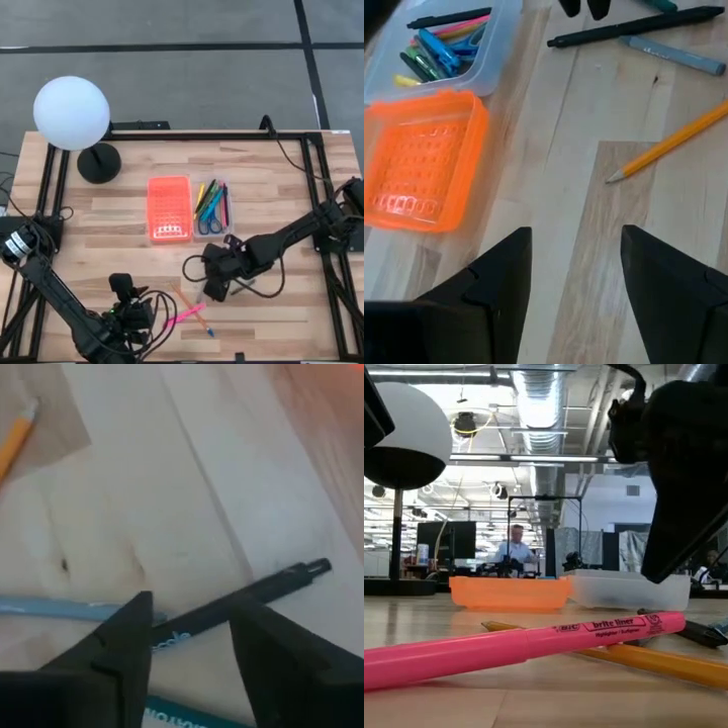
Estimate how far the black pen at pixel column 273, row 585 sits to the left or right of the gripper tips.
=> right 3.6 cm
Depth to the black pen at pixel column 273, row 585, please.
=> 13.6 cm
